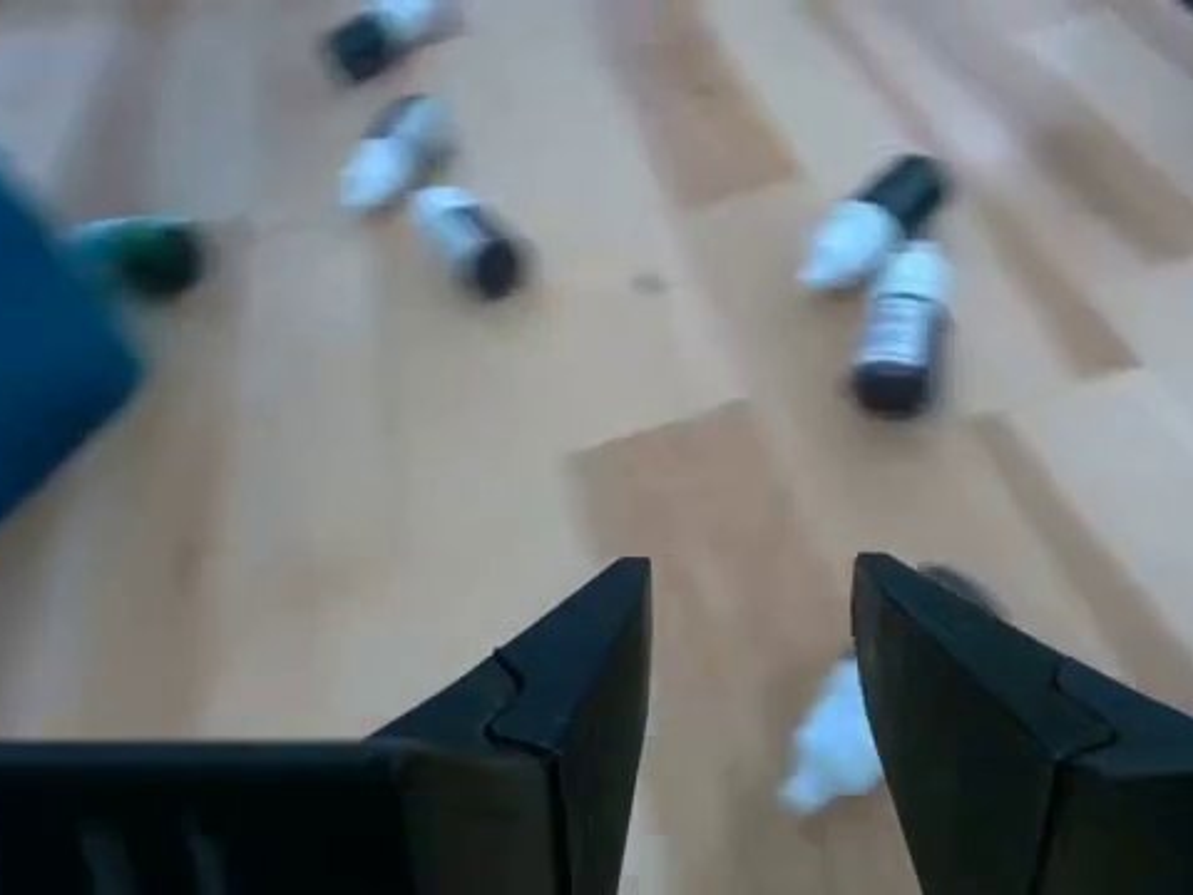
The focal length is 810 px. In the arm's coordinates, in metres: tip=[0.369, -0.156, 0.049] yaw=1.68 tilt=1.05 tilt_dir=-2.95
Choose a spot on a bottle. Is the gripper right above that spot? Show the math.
Bottle: pixel (841, 737)
Where the gripper would land: (779, 734)
Error right in the picture ~ 0.010 m
Error up in the picture ~ -0.006 m
Picture right, in the arm's axes = (cos(yaw), sin(yaw)) = (cos(1.68), sin(1.68)) = (-0.109, 0.994)
Picture up, in the arm's axes = (-sin(yaw), cos(yaw)) = (-0.994, -0.109)
Move = error right * picture right + error up * picture up = 0.010 * (-0.109, 0.994) + (-0.006) * (-0.994, -0.109) = (0.005, 0.011) m
Goal = tip + move = (0.369, -0.156) + (0.005, 0.011) = (0.374, -0.145) m
Length of the move = sqrt(0.005**2 + 0.011**2) = 0.012 m
Lined up (within 0.02 m)? 0.012 < 0.02, so yes
